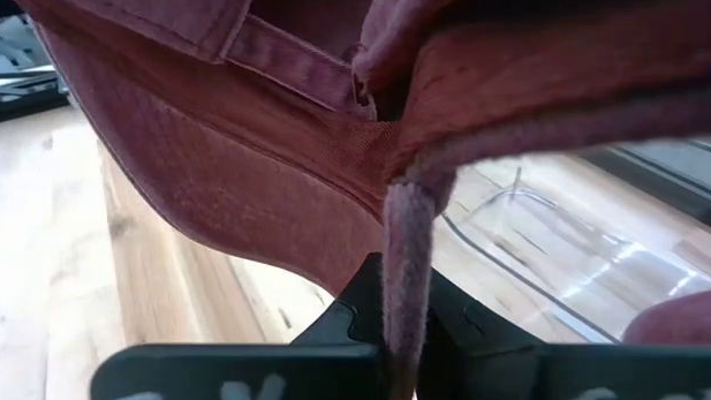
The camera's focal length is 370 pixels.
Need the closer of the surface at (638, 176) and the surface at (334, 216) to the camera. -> the surface at (334, 216)
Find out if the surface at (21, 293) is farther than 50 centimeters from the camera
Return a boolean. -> false
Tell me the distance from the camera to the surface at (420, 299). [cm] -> 6 centimeters
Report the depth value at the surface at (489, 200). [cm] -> 32 centimeters
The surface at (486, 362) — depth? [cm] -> 5 centimeters
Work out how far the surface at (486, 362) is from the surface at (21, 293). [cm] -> 34 centimeters
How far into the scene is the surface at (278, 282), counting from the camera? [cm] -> 27 centimeters
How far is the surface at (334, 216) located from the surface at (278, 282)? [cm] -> 16 centimeters
